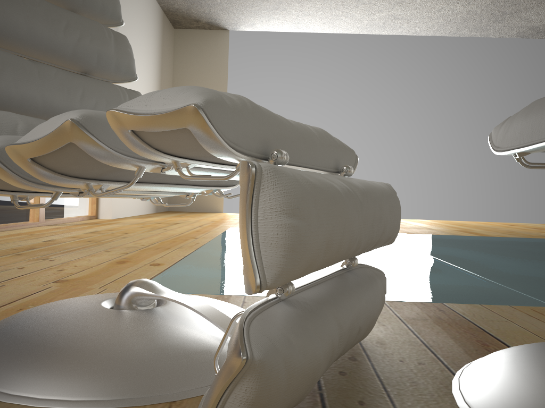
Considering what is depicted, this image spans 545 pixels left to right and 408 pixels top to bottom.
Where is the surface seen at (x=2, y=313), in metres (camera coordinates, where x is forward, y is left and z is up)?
(0.99, 0.57, -0.26)

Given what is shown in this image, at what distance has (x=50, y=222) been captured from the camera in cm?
334

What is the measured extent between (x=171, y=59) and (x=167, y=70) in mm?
262

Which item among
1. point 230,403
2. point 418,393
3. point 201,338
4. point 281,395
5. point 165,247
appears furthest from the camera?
point 165,247

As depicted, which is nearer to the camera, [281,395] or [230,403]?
[230,403]

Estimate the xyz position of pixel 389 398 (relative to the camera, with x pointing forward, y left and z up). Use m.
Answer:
(0.63, -0.16, -0.28)

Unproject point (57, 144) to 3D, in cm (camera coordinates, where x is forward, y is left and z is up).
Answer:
(55, 25, 5)

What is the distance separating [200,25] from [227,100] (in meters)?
6.08

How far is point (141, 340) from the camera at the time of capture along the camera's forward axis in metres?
0.69

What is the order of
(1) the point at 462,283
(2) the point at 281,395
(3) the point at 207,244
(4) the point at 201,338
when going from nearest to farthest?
(2) the point at 281,395 → (4) the point at 201,338 → (1) the point at 462,283 → (3) the point at 207,244

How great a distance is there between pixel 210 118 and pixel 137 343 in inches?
15.1

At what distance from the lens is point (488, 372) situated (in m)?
0.66

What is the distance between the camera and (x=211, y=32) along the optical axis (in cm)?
631

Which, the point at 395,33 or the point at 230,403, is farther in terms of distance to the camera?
the point at 395,33

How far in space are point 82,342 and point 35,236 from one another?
2.14 metres

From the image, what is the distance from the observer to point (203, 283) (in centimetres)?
139

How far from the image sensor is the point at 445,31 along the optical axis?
609 cm

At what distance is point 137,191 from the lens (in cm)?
82

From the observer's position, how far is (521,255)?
7.92 ft

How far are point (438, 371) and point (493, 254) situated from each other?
6.12ft

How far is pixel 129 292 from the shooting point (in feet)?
2.67

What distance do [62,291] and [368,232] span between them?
2.98 ft

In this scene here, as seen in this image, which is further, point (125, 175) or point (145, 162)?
point (125, 175)
